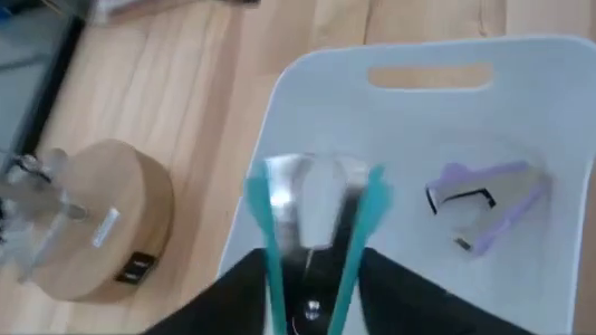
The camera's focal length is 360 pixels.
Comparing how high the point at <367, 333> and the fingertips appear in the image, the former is lower.
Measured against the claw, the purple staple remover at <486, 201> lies right.
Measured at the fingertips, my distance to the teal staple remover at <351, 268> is 17 mm.
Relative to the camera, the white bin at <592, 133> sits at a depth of 140 mm.
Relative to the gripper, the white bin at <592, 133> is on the right.
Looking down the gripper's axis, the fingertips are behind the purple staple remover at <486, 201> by 86 mm.
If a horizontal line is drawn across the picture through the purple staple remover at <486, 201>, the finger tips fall below it.
